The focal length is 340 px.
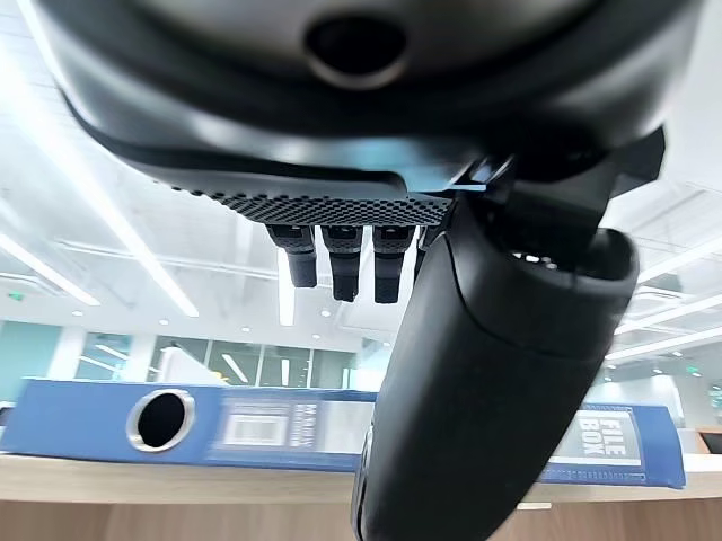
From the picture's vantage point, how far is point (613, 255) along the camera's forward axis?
0.178ft

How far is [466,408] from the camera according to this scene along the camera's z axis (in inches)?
2.61

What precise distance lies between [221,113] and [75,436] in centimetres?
18.0

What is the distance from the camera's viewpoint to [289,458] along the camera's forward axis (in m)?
0.155

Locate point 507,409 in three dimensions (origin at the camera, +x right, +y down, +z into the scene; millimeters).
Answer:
(24, 24, 64)

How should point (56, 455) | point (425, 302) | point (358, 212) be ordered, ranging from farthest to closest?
1. point (56, 455)
2. point (358, 212)
3. point (425, 302)

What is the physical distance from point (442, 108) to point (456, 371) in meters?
0.044

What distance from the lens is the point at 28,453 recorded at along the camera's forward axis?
0.148m

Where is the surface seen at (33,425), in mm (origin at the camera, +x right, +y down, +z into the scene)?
(-156, 65, 154)

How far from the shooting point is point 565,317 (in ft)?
0.173

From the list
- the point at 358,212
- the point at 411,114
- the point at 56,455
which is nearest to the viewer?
the point at 411,114

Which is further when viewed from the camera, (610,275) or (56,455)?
(56,455)

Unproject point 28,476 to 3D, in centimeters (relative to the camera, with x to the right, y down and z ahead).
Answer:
(-13.2, 7.3, 12.7)

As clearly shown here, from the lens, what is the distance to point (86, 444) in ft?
0.492

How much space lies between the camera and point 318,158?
0.053 metres

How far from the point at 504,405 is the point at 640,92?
5.2 cm

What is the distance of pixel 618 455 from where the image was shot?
0.147 metres

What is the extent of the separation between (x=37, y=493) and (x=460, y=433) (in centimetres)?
14.9

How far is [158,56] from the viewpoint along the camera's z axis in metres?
0.042

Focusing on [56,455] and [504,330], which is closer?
[504,330]

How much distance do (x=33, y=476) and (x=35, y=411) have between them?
42mm

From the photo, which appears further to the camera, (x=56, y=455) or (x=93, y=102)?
(x=56, y=455)
